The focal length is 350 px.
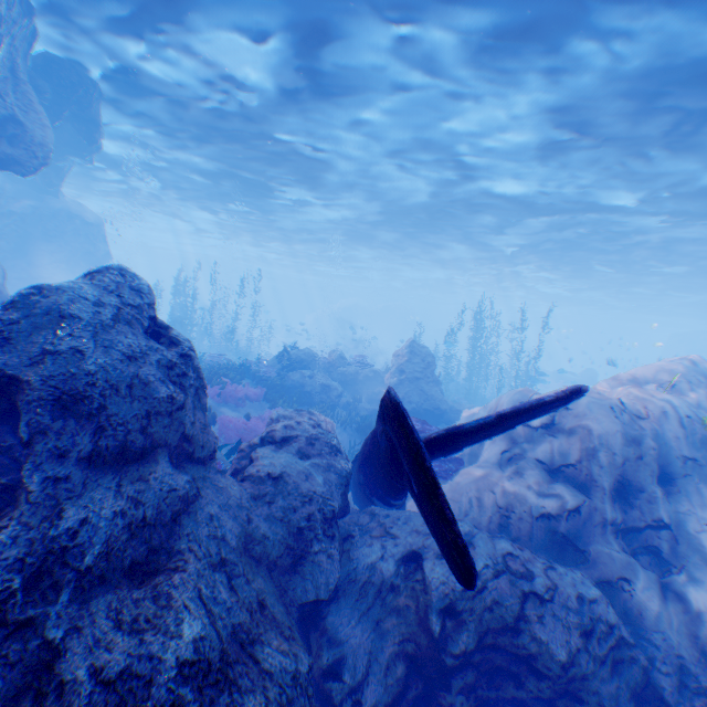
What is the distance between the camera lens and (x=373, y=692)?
4.86 m

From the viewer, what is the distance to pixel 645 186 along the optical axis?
1523 cm

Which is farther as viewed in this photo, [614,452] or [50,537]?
[614,452]

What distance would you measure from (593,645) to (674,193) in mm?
18653

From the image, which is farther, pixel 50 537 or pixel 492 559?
pixel 492 559

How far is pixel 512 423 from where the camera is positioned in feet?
15.9

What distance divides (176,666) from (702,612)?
783 cm

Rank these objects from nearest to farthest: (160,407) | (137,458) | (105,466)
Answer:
1. (105,466)
2. (137,458)
3. (160,407)

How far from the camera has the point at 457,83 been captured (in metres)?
10.9

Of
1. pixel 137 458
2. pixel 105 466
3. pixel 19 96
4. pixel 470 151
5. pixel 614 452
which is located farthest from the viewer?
pixel 470 151

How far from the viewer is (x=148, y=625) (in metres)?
2.83

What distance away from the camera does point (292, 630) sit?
4020 mm

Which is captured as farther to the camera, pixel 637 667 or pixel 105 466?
pixel 637 667

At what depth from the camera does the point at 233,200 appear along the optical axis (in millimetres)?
25984

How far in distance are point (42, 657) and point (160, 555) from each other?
42.2 inches

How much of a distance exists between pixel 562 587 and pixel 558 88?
12845 millimetres

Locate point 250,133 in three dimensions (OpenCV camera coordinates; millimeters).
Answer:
(-4634, -9887, 15859)

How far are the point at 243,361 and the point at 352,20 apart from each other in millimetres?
12811

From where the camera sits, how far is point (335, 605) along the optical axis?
5.34 m

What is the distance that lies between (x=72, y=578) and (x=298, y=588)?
2.82 m

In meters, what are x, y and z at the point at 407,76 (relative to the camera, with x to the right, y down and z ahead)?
(1.66, -8.57, 10.95)

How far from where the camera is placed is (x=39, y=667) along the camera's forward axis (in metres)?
2.50

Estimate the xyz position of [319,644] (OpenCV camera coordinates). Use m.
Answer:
(-0.48, 4.16, 5.05)
